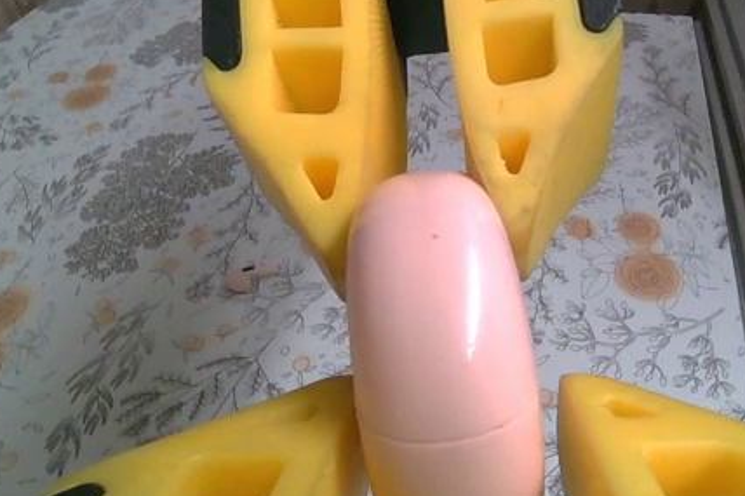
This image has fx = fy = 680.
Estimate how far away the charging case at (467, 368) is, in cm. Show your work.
Real span ~ 2.0 cm
Opposite edges: (354, 384), (533, 359)
Span in the image = sqrt((533 - 354)**2 + (384 - 359)**2) = 181 px
Depth = focal length * real span / span in the image = 680 * 2.0 / 181 = 7.5 cm
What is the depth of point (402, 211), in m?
0.076
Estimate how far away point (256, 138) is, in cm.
9.6
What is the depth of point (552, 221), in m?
0.102
